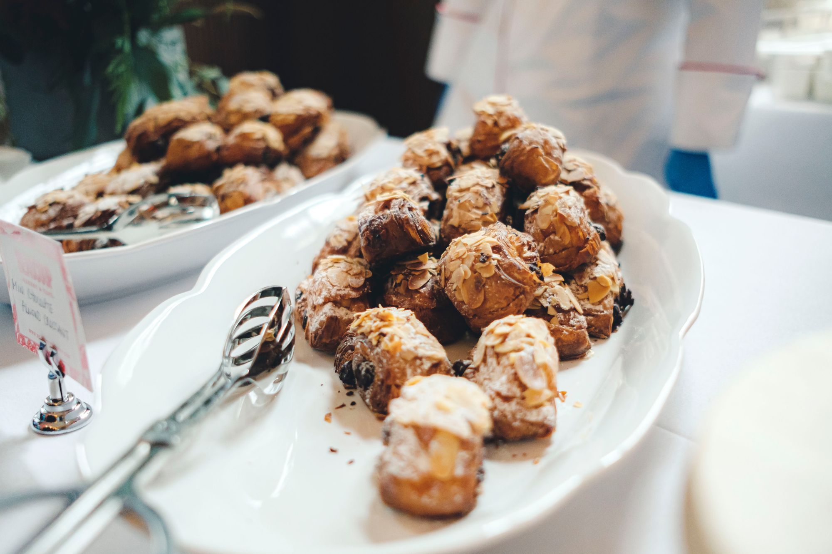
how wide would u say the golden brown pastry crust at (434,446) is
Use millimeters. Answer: 44 millimeters.
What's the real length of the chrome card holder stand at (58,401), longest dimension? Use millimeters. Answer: 53 millimeters.
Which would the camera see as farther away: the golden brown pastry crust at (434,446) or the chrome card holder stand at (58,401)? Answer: The chrome card holder stand.
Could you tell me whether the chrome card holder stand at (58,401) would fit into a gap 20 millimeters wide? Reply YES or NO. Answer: NO.
